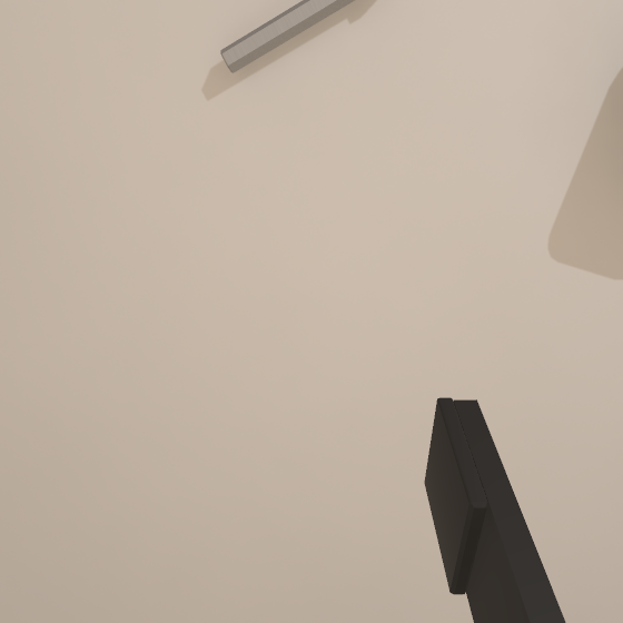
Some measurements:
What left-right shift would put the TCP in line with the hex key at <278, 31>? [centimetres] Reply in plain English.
My estimate is 0.9 cm right.
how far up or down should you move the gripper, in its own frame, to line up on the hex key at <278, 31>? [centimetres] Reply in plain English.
Looks like 4.9 cm up.
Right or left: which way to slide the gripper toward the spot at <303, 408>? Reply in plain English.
The answer is right.
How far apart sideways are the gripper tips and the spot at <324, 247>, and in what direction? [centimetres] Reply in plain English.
Around 2.3 cm right.
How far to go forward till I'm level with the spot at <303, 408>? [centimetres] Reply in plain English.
9.5 cm.
